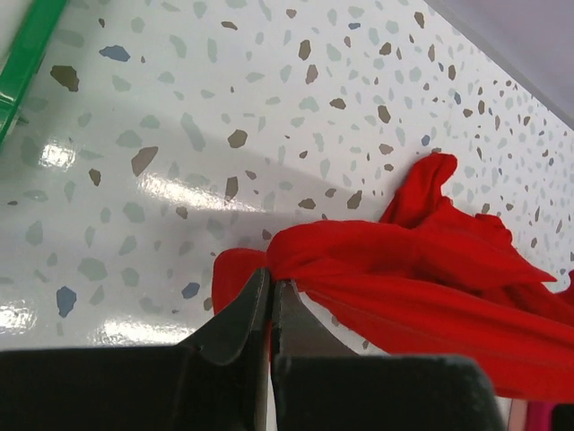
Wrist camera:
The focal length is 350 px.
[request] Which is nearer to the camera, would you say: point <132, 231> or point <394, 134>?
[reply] point <132, 231>
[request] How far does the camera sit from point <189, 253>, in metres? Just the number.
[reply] 0.289
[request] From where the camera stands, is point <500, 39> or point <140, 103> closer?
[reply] point <140, 103>
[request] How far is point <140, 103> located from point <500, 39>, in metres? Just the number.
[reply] 0.477
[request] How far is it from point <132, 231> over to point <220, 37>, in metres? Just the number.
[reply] 0.176
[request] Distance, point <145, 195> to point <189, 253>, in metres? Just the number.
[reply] 0.058
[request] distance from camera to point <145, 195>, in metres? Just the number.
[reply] 0.271
